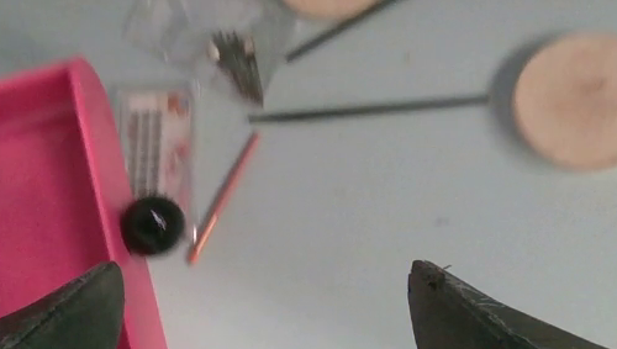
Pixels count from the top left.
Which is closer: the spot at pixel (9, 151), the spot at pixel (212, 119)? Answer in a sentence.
Comparing how far the spot at pixel (9, 151) and the spot at pixel (212, 119) are from the camera, the nearer is the spot at pixel (9, 151).

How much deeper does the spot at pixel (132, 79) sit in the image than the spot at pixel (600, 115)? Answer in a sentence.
The camera's distance to the spot at pixel (132, 79) is greater than its distance to the spot at pixel (600, 115) by 5.7 centimetres.

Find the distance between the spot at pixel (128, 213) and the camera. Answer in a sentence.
From the viewpoint of this photo, the spot at pixel (128, 213) is 23.4 centimetres away.

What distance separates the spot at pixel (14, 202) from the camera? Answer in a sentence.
The distance between the lens and the spot at pixel (14, 202) is 26.0 centimetres.

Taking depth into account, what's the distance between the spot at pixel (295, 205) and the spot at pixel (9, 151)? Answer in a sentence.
Going straight from the spot at pixel (295, 205) to the spot at pixel (9, 151) covers 18.5 centimetres.

